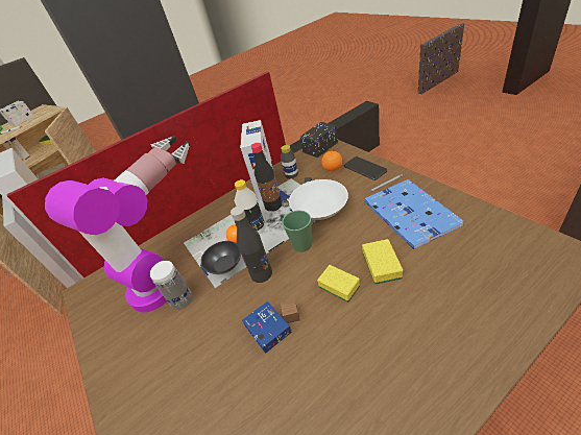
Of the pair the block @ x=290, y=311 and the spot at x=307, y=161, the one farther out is the spot at x=307, y=161.
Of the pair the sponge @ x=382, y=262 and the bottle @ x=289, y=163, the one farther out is the bottle.
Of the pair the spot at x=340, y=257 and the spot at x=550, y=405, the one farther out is the spot at x=550, y=405.
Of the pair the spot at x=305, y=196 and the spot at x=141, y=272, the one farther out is the spot at x=305, y=196.
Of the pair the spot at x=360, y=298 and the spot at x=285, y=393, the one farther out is the spot at x=360, y=298.
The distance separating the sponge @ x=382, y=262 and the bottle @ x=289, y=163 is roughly 503 mm.
